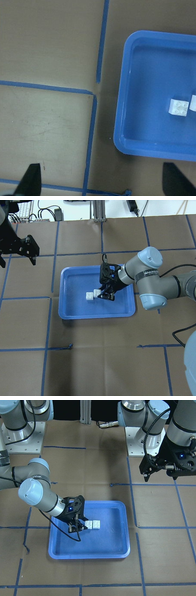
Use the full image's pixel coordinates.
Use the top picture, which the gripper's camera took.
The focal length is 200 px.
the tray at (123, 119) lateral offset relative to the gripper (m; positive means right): 0.070
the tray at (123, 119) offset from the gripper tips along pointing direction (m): 0.297
